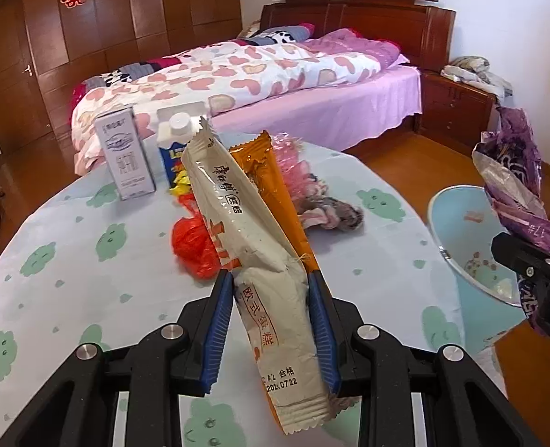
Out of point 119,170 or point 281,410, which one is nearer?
point 281,410

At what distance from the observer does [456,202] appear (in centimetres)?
37.3

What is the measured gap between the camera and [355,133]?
1.410 meters

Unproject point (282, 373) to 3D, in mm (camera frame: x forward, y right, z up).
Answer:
(98, 3, -57)

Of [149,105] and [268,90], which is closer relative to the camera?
[149,105]

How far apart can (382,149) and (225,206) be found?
1.767 metres

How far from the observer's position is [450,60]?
1.538 meters

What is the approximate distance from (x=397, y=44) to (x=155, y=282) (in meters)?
2.168

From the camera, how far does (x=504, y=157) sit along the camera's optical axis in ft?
0.435

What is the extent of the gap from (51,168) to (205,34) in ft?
7.970

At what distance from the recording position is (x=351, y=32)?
173.5 centimetres

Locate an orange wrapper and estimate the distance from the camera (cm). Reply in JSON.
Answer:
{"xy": [269, 176], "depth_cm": 13.7}

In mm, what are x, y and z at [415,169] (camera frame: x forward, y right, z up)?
(1502, 809, 298)

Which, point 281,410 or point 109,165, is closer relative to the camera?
point 281,410

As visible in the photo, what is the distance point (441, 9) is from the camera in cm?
131.9

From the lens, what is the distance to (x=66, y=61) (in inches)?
83.67

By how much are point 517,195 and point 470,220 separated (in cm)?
31.7

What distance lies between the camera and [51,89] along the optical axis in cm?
218.9

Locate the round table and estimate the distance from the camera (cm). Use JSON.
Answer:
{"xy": [81, 274], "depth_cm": 27.8}

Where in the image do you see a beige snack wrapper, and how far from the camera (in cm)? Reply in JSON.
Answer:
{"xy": [243, 246], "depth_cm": 11.4}
